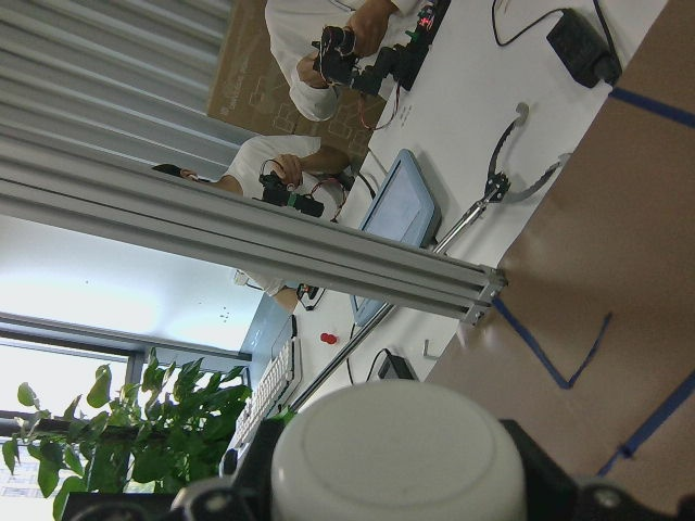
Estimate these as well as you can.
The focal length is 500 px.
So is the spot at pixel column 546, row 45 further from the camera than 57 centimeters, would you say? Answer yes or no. yes
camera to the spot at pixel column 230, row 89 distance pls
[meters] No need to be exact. ~2.73 meters
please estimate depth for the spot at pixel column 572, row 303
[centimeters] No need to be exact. ~48 centimeters
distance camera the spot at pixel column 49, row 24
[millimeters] ~2758 millimeters
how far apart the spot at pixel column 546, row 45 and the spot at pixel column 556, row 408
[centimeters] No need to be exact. ~51 centimeters
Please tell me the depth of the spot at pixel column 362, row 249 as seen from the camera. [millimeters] ~497 millimeters
